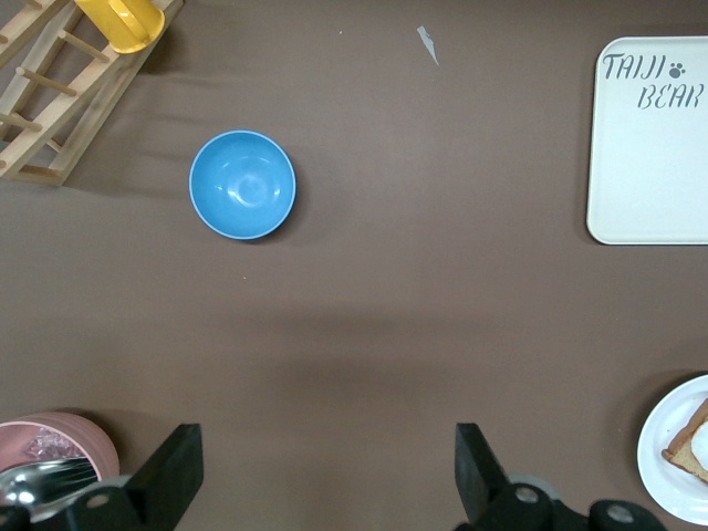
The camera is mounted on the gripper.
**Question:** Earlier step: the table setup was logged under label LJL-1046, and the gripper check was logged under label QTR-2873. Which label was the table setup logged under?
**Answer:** The table setup was logged under label LJL-1046.

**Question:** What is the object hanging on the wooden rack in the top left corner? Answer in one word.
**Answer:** Mug

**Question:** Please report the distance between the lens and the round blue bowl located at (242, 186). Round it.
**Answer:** 57 cm

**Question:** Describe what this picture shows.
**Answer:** A robot gripper is above a brown table that holds a wooden rack with a yellow mug, a blue bowl, a white tray, a pink container with utensils and a plate of bread.

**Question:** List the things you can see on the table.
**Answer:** Wooden rack, mug, bowl, tray, plate with bread, pink container with utensils

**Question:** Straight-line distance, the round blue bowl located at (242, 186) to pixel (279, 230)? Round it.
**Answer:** 8 cm

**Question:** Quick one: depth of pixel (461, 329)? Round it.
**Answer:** 60 cm

